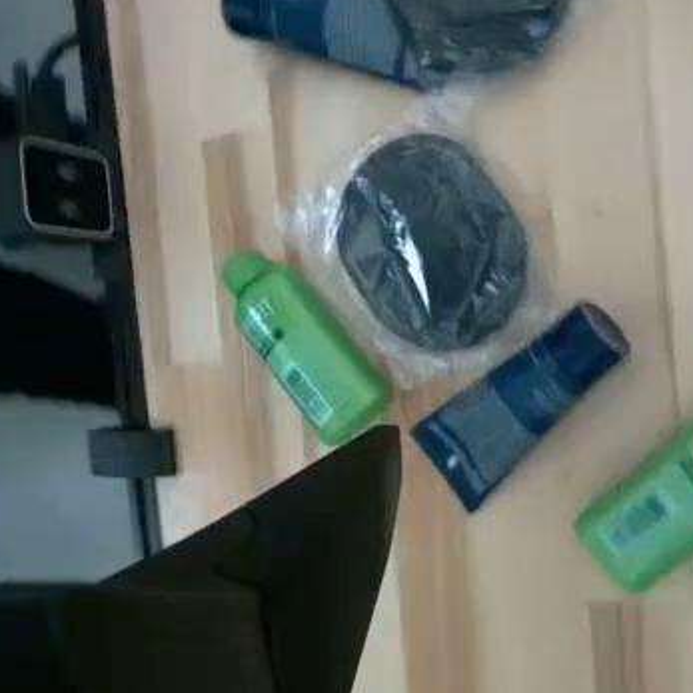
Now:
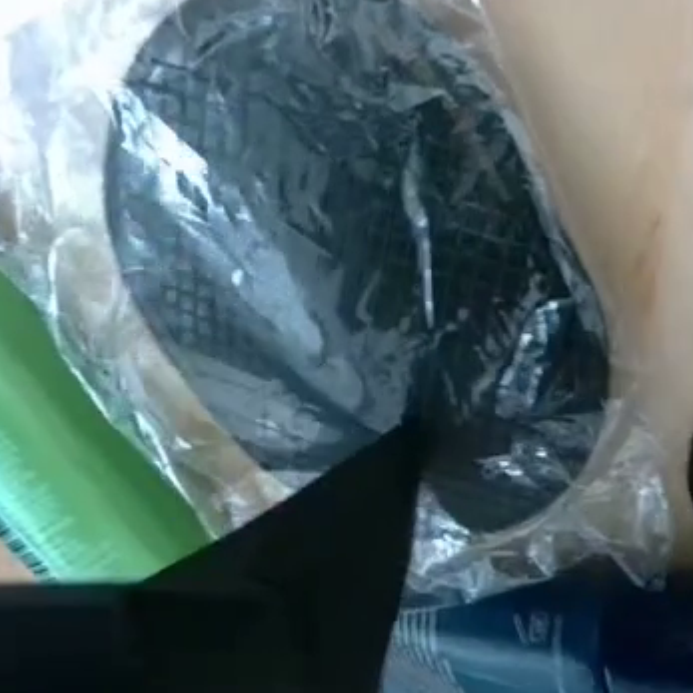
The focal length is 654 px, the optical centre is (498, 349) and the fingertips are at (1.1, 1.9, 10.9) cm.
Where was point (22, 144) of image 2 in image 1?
[312, 218]
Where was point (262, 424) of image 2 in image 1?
[389, 308]
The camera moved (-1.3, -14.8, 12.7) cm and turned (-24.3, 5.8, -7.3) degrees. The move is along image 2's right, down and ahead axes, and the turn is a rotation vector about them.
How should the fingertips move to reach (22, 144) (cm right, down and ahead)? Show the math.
Same point in image 1: (312, 218)
Lens distortion: small
Without the rotation = (312, 218) rotated by (24.3, -5.8, 7.3) degrees = (231, -169)
Shift in y = -169 - 144 = -313 px
Pixels from centre = -169 - 349 = -518 px
Depth = (focal length * move down - pixels from centre * move ahead) / shift = (654 * (-14.8) - (-518) * 12.7) / (-313) = (-9679.2 - (-6578.6)) / (-313) = -3100.6 / (-313) = 9.9 cm
Right of the camera = (x - centre x) * depth / focal length = (22 - 498) * 9.9 / 654 = -7.2 cm
Down from the camera = (y - centre y) * depth / focal length = (144 - 349) * 9.9 / 654 = -3.1 cm
Offset = (right, down, depth) - fingertips = (-7.2, -3.1, 9.9) - (1.1, 1.9, 10.9) = (-8.3, -5.0, -1.0) cm
Would closing now pinch that exact spot? no
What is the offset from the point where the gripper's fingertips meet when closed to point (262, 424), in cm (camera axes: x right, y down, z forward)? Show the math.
Same point in image 1: (389, 308)
Lens distortion: small
Without the rotation = (389, 308) rotated by (24.3, -5.8, 7.3) degrees = (326, -23)
Shift in y = -23 - 424 = -447 px
Pixels from centre = -23 - 349 = -372 px
Depth = (focal length * move down - pixels from centre * move ahead) / shift = (654 * (-14.8) - (-372) * 12.7) / (-447) = (-9679.2 - (-4724.4)) / (-447) = -4954.8 / (-447) = 11.1 cm
Right of the camera = (x - centre x) * depth / focal length = (262 - 498) * 11.1 / 654 = -4.0 cm
Down from the camera = (y - centre y) * depth / focal length = (424 - 349) * 11.1 / 654 = 1.3 cm
Offset = (right, down, depth) - fingertips = (-4.0, 1.3, 11.1) - (1.1, 1.9, 10.9) = (-5.1, -0.6, 0.2) cm
Would closing now pinch that exact spot? no
